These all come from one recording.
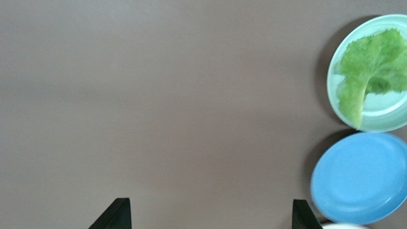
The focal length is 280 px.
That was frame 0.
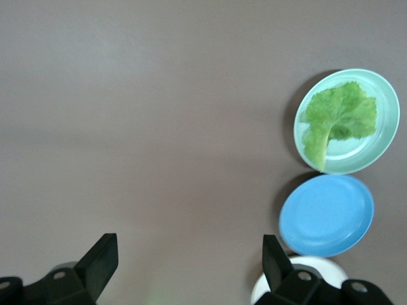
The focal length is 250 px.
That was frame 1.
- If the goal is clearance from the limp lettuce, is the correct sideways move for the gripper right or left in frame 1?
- Left.
